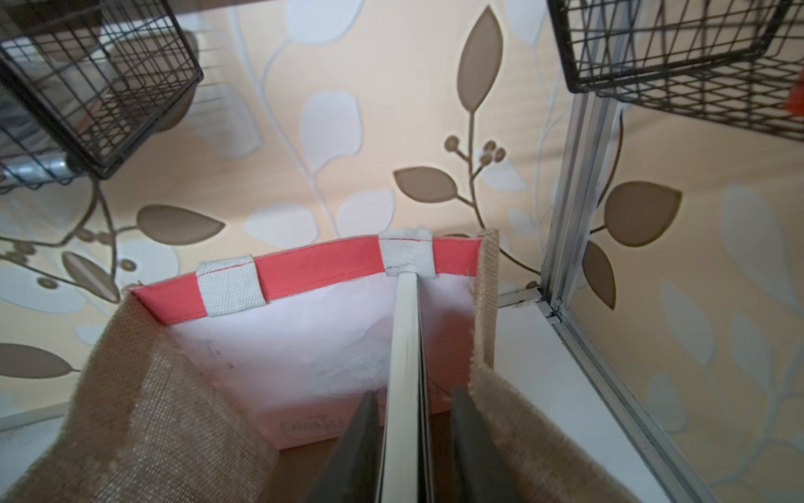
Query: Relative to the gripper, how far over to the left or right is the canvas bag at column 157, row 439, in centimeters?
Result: Left by 17.1 cm.
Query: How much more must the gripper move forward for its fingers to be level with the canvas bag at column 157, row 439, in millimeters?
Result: 52 mm.
